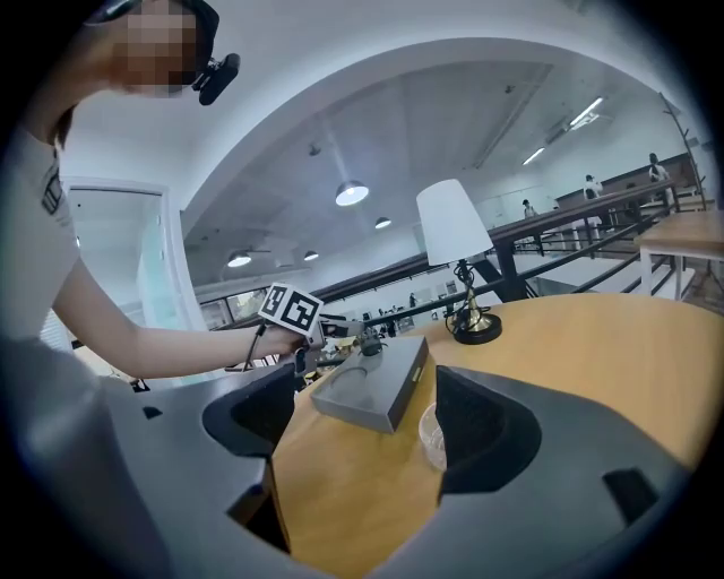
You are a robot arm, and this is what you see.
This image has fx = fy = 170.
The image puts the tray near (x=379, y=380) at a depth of 0.29 m.
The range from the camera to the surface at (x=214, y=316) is 3.99 m.
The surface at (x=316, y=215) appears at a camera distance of 5.20 m.
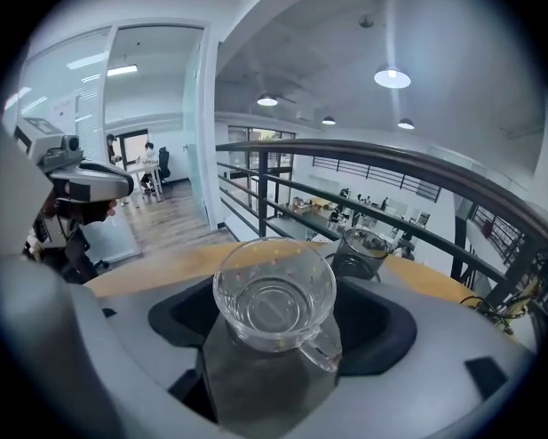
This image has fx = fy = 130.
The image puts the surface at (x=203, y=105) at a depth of 0.95 m.
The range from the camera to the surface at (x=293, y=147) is 0.61 m.
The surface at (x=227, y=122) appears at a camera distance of 3.67 m.
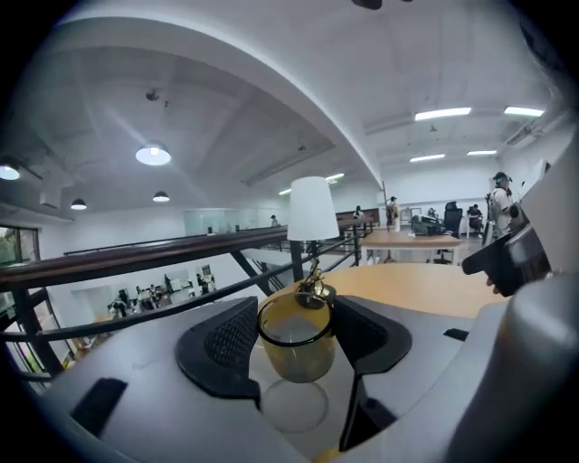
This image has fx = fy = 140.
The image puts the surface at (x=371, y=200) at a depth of 5.67 m.
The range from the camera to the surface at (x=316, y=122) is 1.32 m.
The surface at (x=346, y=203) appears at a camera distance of 6.30 m.
